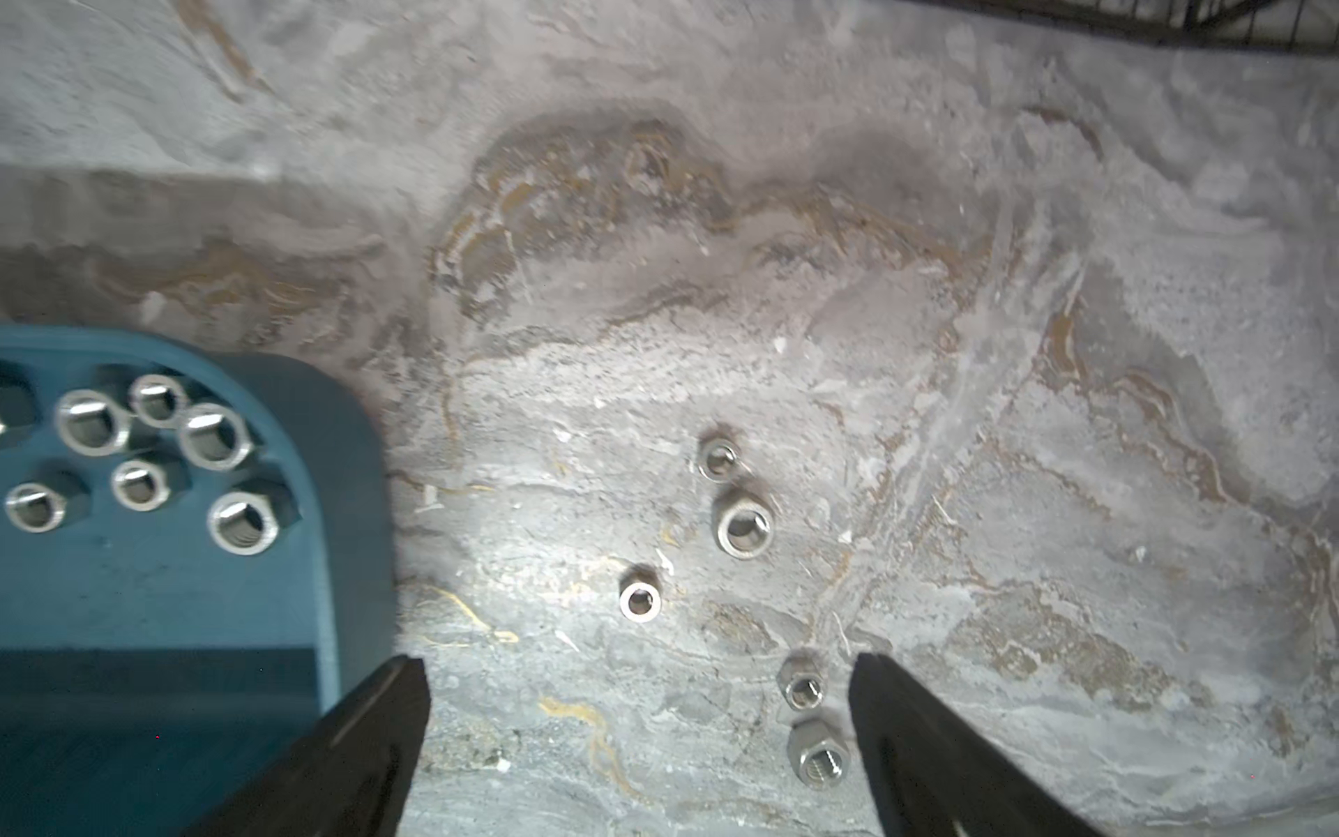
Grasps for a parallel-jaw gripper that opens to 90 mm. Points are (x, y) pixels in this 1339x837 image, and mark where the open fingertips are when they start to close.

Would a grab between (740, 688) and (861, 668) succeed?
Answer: Yes

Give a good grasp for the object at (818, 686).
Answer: [[762, 707], [841, 660]]

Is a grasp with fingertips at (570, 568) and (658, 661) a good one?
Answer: No

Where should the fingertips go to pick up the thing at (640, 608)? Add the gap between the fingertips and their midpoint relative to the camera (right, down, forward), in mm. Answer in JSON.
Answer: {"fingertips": [[595, 602], [683, 588]], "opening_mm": 38, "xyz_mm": [-1, 73, 200]}

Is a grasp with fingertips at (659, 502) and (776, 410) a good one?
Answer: Yes

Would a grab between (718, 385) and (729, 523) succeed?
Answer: No

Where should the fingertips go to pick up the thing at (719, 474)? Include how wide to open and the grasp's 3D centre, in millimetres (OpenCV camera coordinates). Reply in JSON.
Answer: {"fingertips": [[681, 489], [753, 422]], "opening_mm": 39, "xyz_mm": [30, 17, 192]}

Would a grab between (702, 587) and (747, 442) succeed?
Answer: No

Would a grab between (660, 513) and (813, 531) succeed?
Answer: Yes

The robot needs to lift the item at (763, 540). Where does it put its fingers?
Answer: [[690, 555], [785, 484]]

